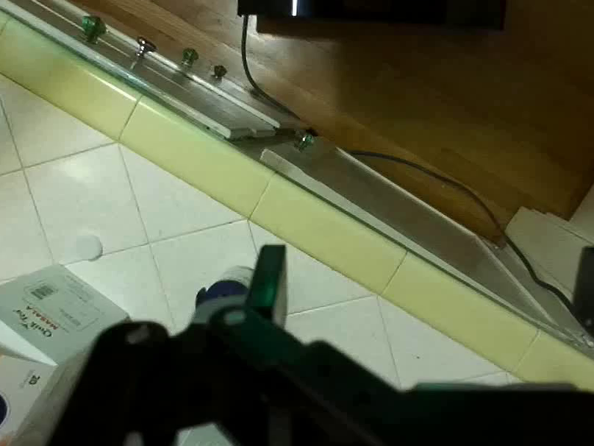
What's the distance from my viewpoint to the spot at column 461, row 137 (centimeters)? 140.2
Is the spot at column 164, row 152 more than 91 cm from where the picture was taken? No
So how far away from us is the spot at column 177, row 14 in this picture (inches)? 57.0
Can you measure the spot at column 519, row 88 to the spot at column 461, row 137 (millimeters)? 191
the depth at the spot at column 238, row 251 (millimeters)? 565
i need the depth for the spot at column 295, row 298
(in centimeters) 56.7
